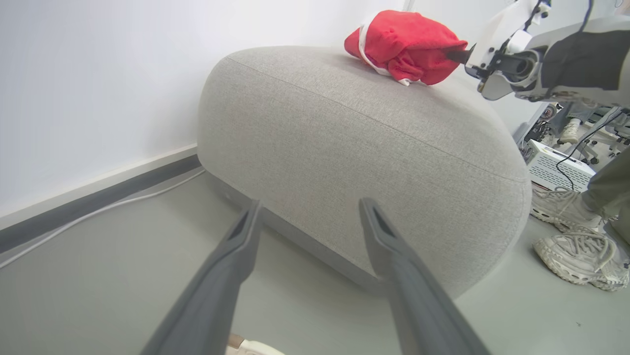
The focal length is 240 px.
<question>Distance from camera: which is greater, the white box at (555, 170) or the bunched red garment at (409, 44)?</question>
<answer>The white box</answer>
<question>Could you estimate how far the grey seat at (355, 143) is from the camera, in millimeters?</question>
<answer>~323 millimetres</answer>
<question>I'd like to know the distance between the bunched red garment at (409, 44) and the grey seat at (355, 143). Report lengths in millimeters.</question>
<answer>~168 millimetres</answer>
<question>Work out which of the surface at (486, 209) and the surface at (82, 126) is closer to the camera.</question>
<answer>The surface at (486, 209)</answer>
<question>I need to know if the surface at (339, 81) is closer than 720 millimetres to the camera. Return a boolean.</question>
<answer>True</answer>
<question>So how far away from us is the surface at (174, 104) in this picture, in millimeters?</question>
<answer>~539 millimetres</answer>
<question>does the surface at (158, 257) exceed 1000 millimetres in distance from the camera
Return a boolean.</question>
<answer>False</answer>
